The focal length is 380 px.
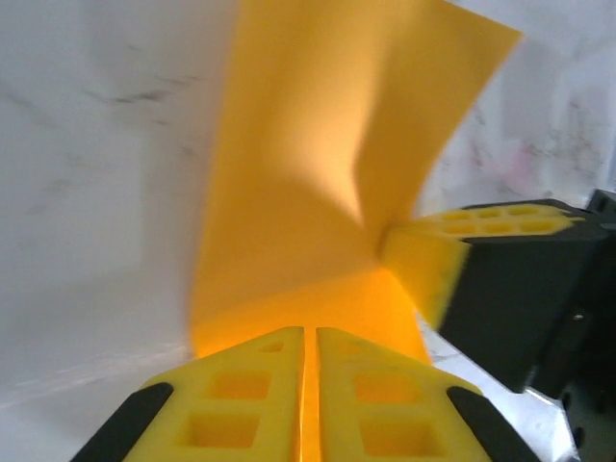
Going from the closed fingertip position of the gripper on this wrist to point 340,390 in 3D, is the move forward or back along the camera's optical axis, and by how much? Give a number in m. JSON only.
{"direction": "back", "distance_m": 0.033}

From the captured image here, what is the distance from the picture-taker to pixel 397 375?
0.069 meters

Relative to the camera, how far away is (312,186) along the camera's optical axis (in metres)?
0.127

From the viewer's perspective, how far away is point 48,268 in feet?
0.287

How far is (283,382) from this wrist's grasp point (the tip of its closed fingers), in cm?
3.1

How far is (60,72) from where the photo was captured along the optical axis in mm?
80

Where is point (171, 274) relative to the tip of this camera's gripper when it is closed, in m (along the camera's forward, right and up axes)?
(0.010, -0.039, 0.017)

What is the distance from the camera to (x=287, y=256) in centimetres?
12.8

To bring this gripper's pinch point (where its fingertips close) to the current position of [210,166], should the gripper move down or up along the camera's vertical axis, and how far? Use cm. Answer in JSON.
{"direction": "up", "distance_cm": 4.7}

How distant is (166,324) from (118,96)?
62 millimetres

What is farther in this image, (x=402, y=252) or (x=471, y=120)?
(x=471, y=120)

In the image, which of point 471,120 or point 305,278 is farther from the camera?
point 471,120

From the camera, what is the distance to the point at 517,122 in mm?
195

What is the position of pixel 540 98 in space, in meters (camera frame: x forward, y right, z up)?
(0.203, 0.127, 0.071)

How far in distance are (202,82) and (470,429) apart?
0.311 ft

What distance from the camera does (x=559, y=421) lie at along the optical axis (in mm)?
394

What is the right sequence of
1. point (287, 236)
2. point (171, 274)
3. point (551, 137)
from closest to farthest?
point (171, 274) < point (287, 236) < point (551, 137)

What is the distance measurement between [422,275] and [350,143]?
53 mm

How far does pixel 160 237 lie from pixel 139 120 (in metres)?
0.030

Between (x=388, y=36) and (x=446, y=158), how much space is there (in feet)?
0.200

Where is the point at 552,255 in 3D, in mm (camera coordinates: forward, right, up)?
(111, 73, -8)

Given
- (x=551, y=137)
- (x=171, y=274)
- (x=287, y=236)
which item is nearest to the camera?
(x=171, y=274)

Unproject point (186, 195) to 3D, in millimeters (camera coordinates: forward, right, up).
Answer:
(102, -33, 9)

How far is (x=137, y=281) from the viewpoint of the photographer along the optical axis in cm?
10.0

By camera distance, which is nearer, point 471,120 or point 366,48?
point 366,48

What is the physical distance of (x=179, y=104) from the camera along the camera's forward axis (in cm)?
9.6

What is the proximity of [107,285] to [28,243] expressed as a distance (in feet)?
0.066
